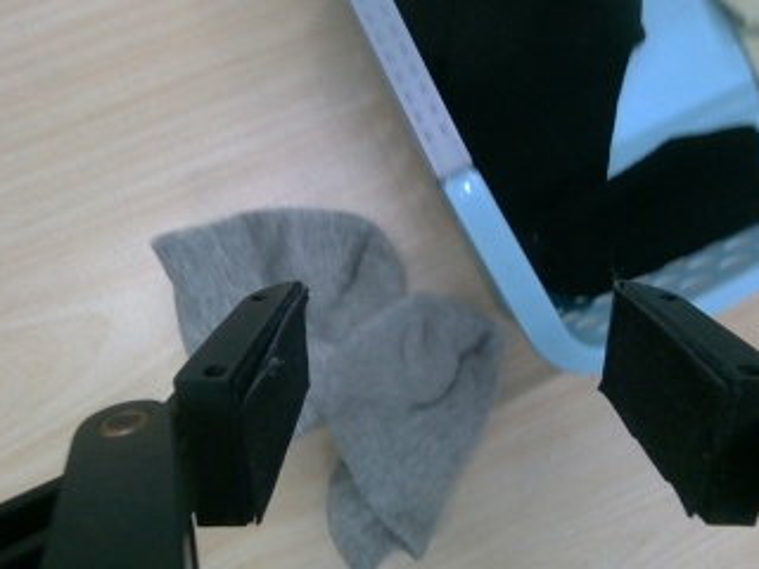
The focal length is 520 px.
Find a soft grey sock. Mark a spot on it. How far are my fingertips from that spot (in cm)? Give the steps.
Where the fingertips would meet: at (452, 318), depth ≈ 11.4 cm
Soft grey sock: at (406, 408), depth ≈ 21.4 cm
Ahead = object depth - fingertip depth = 21.4 - 11.4 = 10.0 cm
Right of the fingertips ≈ -1.0 cm
Down from the fingertips ≈ 4.4 cm
Distance = √(ahead² + right² + down²) = √(10.0² + (-1.0)² + 4.4²) = 11.0 cm
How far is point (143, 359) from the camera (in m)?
0.209
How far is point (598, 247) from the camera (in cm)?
20.1
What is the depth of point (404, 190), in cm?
21.9
